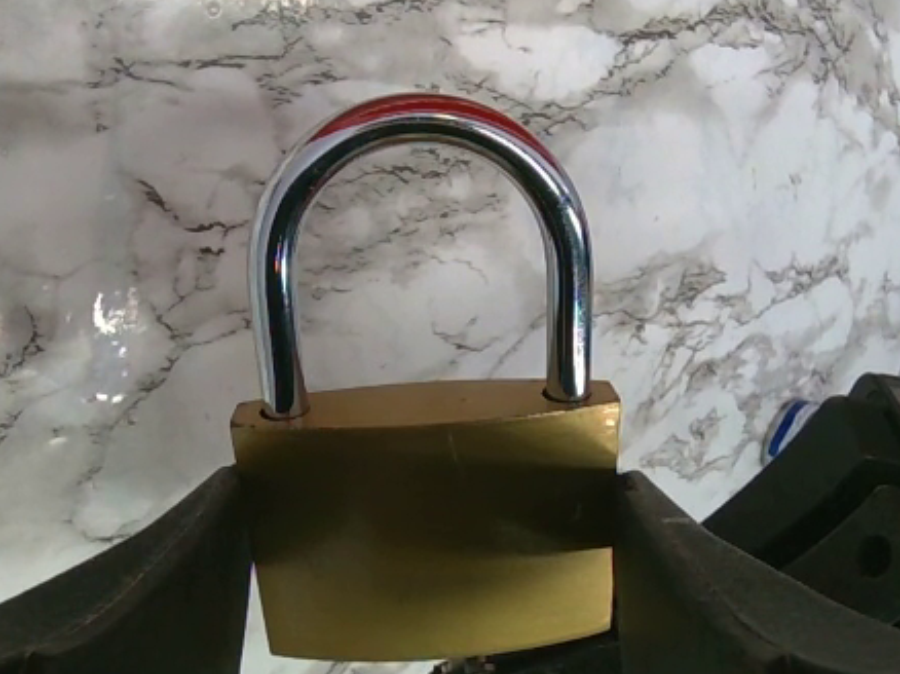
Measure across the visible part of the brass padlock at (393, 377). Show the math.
Real size ≈ 5.4 cm
Opposite edges: (261, 377), (588, 377)
Apparent size = 588 − 261 = 327 px
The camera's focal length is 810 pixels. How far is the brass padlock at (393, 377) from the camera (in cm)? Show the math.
Distance = focal length × real size / apparent size = 810 × 5.4 / 327 = 13.4 cm
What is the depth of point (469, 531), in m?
0.141
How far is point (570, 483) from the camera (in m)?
0.141
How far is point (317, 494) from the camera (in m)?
0.136
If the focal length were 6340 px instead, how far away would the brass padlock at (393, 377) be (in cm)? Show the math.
Distance = focal length × real size / apparent size = 6340 × 5.4 / 327 = 104.7 cm
